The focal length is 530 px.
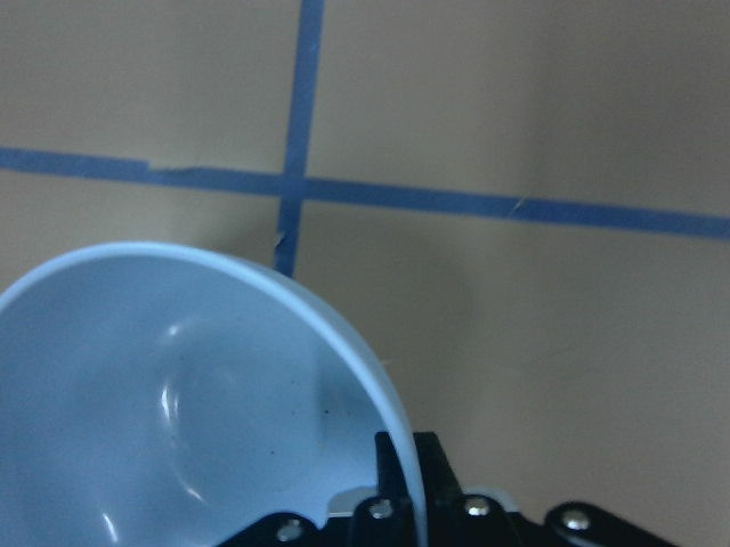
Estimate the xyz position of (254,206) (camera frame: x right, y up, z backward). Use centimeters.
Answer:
(-4.9, 3.0, -23.2)

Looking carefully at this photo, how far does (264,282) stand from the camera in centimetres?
15.4

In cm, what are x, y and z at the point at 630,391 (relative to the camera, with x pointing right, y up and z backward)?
(12.1, -5.4, -24.4)

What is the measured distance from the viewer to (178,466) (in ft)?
0.59

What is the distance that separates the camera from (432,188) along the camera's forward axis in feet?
0.76

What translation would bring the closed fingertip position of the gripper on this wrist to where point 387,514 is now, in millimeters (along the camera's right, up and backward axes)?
(-8, 7, 49)

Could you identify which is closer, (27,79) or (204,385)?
(204,385)

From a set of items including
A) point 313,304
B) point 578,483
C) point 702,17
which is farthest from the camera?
point 578,483

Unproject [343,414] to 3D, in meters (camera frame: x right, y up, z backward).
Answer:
(-0.008, -0.047, -0.179)

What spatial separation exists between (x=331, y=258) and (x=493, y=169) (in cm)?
8.1

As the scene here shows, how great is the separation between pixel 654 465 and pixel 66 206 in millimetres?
293

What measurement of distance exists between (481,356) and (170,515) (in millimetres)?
141

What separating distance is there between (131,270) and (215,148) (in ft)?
0.32

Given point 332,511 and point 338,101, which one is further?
point 338,101

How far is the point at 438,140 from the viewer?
229 mm

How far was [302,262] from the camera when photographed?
0.23 m

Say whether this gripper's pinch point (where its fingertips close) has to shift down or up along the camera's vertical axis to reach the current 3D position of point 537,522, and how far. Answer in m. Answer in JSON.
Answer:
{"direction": "down", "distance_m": 0.059}

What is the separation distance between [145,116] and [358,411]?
0.15 metres

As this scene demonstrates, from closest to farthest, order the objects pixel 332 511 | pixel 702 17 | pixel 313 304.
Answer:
pixel 332 511 < pixel 313 304 < pixel 702 17

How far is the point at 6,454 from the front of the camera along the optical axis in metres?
0.14

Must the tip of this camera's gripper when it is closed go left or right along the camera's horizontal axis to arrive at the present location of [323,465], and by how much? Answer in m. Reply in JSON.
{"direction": "left", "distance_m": 0.028}

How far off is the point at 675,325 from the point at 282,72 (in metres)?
0.21

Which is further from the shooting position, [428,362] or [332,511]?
[428,362]

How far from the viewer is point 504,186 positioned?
0.23 m

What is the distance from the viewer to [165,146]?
8.98 inches

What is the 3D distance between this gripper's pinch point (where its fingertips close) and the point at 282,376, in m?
0.05

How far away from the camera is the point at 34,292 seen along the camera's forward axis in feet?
0.45
